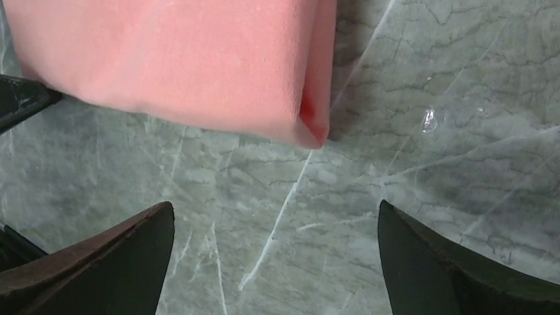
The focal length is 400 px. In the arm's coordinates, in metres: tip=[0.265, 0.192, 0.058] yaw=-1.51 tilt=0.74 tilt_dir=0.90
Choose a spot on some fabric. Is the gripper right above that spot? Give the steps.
Fabric: pixel (197, 24)
Going straight down, the gripper lands at: (334, 170)
Error right in the picture ≈ -0.049 m
Error up in the picture ≈ 0.065 m
Picture right, in the arm's axes = (cos(yaw), sin(yaw)) = (cos(-1.51), sin(-1.51)) = (0.061, -0.998)
Picture up, in the arm's axes = (-sin(yaw), cos(yaw)) = (0.998, 0.061)
Move = error right * picture right + error up * picture up = -0.049 * (0.061, -0.998) + 0.065 * (0.998, 0.061) = (0.062, 0.053) m
Goal = tip + move = (0.265, 0.192) + (0.062, 0.053) = (0.327, 0.245) m
Length of the move = sqrt(0.062^2 + 0.053^2) = 0.082 m
Lined up (within 0.02 m)? 0.082 >= 0.02, so no
